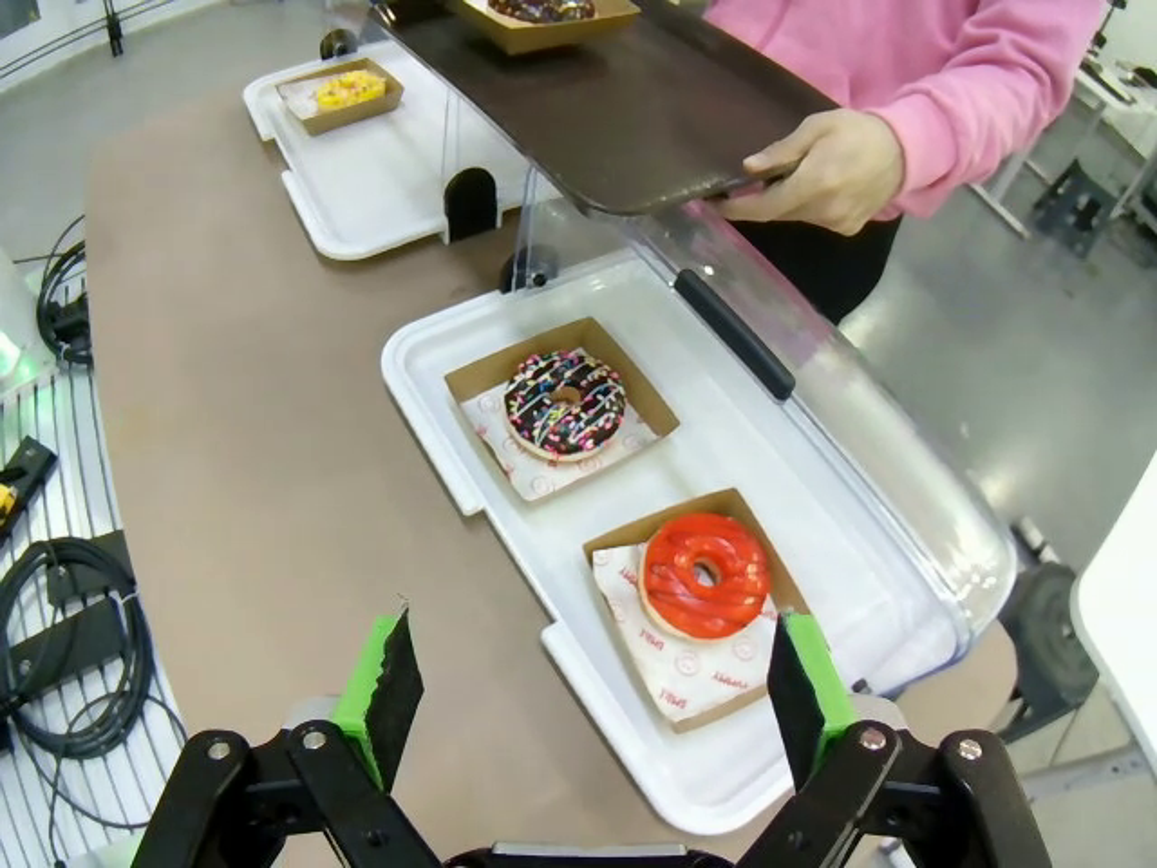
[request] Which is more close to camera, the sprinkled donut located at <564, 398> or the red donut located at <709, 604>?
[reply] red donut
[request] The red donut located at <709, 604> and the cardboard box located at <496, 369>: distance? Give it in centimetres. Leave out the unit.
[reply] 24.8
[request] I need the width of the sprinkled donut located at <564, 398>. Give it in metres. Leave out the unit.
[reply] 0.091
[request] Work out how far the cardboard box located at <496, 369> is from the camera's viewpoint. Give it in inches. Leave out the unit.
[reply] 20.6
